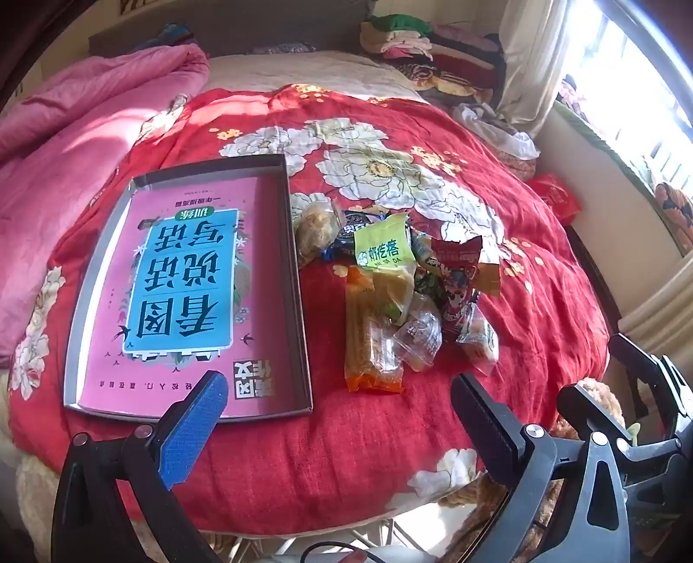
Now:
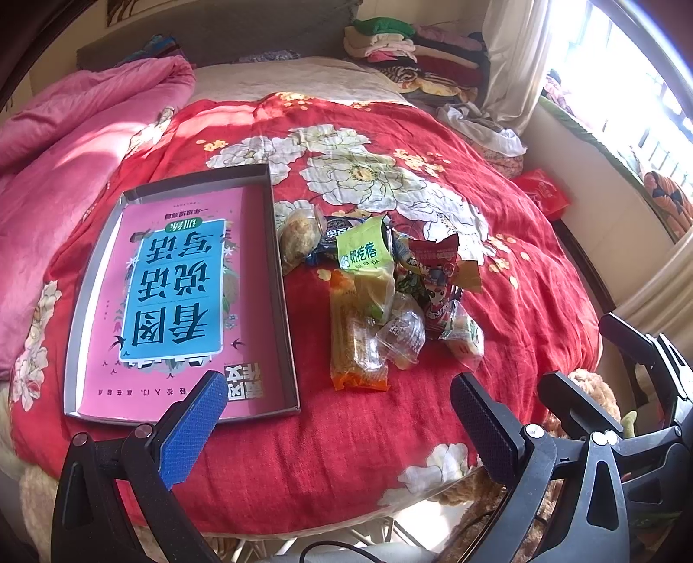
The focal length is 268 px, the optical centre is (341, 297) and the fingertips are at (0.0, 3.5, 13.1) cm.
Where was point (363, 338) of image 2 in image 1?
[379, 338]
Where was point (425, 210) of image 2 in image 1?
[443, 210]
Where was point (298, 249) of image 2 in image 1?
[314, 243]
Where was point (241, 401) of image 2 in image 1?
[250, 399]
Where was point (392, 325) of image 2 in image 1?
[410, 326]
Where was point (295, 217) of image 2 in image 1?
[312, 210]
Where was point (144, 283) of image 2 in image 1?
[151, 272]
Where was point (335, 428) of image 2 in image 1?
[346, 430]
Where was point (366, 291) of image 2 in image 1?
[384, 289]
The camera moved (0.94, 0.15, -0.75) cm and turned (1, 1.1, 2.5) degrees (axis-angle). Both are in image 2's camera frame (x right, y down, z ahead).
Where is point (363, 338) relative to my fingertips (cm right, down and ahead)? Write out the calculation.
In image 1: (379, 338)
Lens distortion: small
Without the rotation = (379, 338) rotated by (-1, -1.1, -2.5) degrees = (376, 341)
Parallax in x = 376 - 363 = 13 px
Pixels from centre = 376 - 341 = 35 px
Depth = (focal length * move right - pixels from centre * move ahead) / parallax = (268 * 0.94 - 35 * (-0.75)) / 13 = (251.92 - (-26.25)) / 13 = 278.17 / 13 = 21.4 cm
Right of the camera = (x - centre x) * depth / focal length = (363 - 341) * 21.4 / 268 = 1.8 cm
Down from the camera = (y - centre y) * depth / focal length = (338 - 297) * 21.4 / 268 = 3.3 cm
Offset = (right, down, depth) - fingertips = (1.8, 3.3, 21.4) - (0.0, 3.5, 13.1) = (1.8, -0.2, 8.3) cm
If I closed now, would that point be between the fingertips? no
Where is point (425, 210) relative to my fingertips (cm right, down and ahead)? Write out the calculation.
In image 1: (443, 210)
Lens distortion: small
Without the rotation = (443, 210) rotated by (-1, -1.1, -2.5) degrees = (433, 212)
Parallax in x = 433 - 425 = 8 px, too small to triangulate
Estimated depth ≈ 31.4 cm
Right of the camera ≈ 10.7 cm
Down from the camera ≈ -10.9 cm
Offset = (right, down, depth) - fingertips = (10.7, -10.9, 31.4) - (0.0, 3.5, 13.1) = (10.7, -14.4, 18.3) cm
If I closed now, would that point be between the fingertips? no
